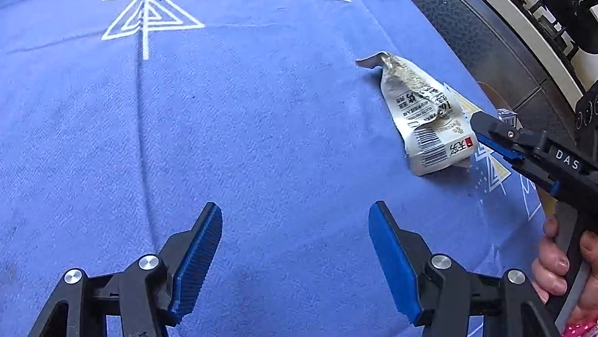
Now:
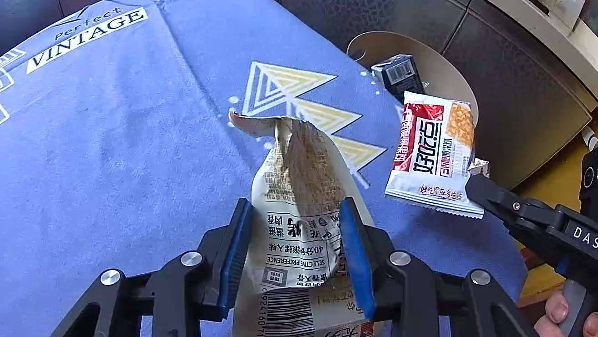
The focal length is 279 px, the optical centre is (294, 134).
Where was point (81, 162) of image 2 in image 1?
[340, 115]
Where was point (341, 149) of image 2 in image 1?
[494, 165]
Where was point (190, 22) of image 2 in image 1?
[390, 25]
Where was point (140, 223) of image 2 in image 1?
[405, 185]
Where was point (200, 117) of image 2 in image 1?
hidden
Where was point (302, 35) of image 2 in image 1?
[463, 73]
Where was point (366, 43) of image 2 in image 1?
hidden
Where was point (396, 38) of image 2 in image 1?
[491, 93]
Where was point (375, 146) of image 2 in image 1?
[507, 169]
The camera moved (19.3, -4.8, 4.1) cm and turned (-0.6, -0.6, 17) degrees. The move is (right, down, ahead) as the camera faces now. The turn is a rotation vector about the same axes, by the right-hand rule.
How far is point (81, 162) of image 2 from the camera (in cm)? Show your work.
Same point in image 1: (340, 115)
Lens distortion: too large to triangulate
Depth ~ 16.8 cm
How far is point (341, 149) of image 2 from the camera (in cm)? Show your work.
Same point in image 1: (494, 165)
Lens distortion: too large to triangulate
Depth ~ 21.4 cm
